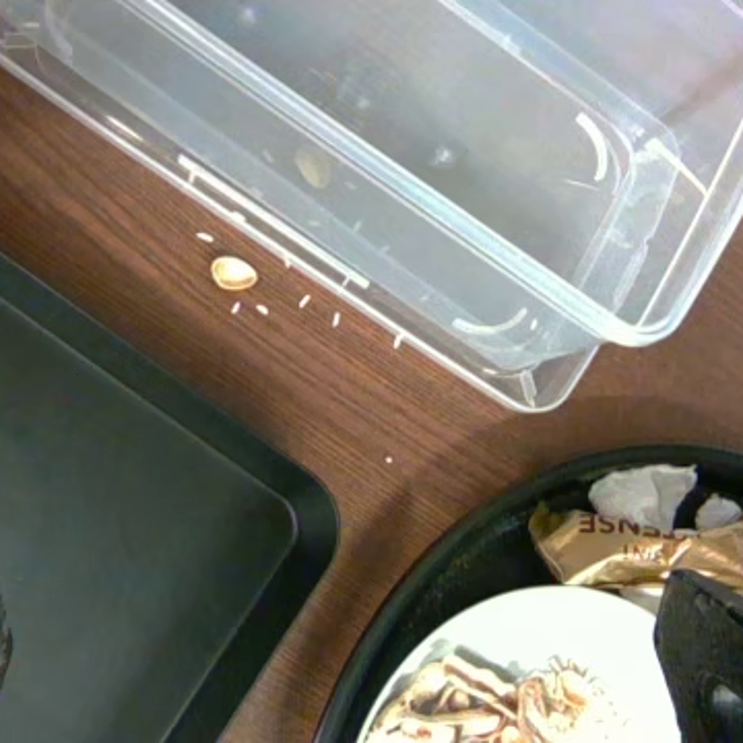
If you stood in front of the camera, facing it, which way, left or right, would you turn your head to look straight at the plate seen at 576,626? left
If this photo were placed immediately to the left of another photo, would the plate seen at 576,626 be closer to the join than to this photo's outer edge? yes
